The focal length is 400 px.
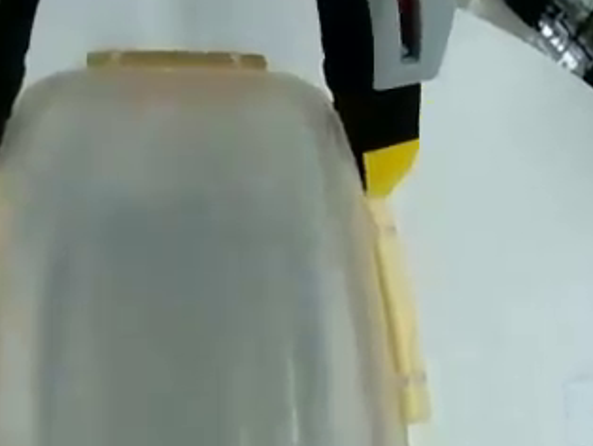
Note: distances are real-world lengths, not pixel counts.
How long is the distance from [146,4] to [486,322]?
315mm

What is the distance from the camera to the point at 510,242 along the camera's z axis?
0.247m

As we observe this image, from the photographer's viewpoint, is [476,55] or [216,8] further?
[476,55]

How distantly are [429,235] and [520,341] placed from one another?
0.087 metres

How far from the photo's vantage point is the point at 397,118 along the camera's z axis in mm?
109

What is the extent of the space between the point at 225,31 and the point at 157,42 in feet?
0.169

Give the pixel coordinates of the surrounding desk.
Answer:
(556,327)

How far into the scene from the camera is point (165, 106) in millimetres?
136

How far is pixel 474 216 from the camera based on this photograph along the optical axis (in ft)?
0.802

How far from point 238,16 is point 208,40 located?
4.8 centimetres

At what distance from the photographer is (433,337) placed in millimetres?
189

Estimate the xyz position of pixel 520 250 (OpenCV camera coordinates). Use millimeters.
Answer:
(158, 12, 248)

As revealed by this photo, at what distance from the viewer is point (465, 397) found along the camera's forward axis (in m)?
0.179

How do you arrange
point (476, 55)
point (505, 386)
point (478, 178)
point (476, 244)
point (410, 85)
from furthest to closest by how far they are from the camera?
point (476, 55), point (478, 178), point (476, 244), point (505, 386), point (410, 85)

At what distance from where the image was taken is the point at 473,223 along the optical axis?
24.0 centimetres

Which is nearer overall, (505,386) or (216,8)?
(505,386)

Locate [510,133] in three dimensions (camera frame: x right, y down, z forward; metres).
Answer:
(0.201, -0.086, 0.325)

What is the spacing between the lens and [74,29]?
228mm
